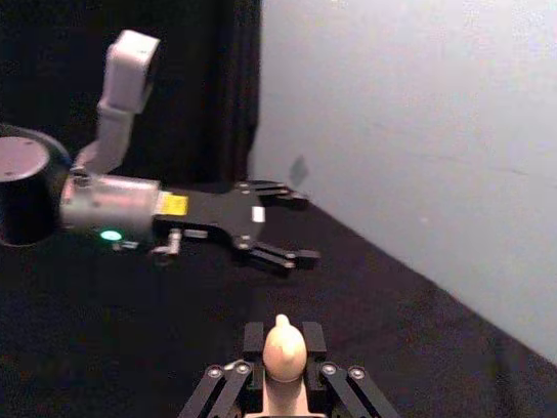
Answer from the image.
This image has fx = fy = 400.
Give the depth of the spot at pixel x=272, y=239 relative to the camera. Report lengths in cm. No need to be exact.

~64 centimeters

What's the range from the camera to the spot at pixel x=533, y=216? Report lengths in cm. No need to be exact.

~44 centimeters

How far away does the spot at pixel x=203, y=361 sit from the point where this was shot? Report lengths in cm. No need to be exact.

~37 centimeters

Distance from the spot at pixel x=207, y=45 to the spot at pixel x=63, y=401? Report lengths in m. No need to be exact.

~0.81 meters

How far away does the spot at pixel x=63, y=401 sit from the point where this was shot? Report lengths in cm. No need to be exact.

~31 centimeters

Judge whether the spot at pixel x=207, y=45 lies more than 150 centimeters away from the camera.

no

